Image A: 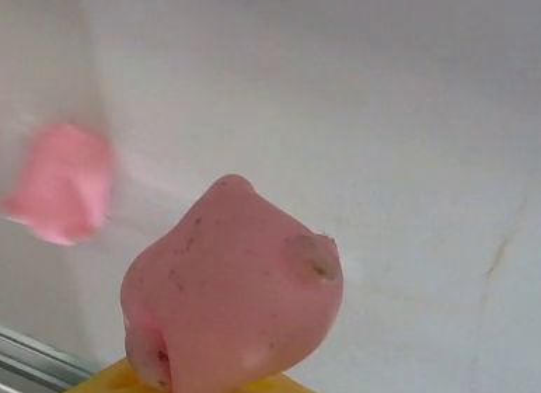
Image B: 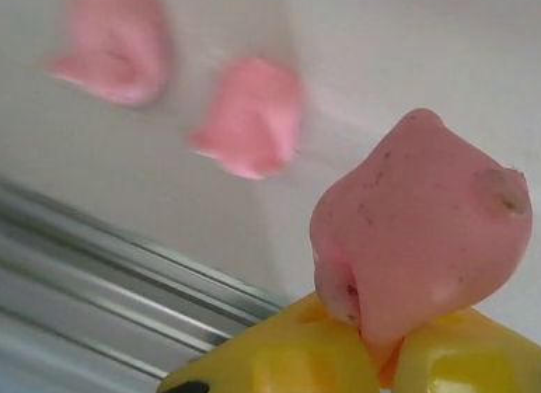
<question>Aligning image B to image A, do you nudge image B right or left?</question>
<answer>left</answer>
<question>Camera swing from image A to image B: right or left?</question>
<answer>left</answer>
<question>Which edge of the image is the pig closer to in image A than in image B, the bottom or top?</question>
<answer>bottom</answer>
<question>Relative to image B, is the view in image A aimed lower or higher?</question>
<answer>higher</answer>
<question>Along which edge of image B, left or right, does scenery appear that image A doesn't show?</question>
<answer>left</answer>
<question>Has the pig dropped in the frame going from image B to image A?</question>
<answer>yes</answer>
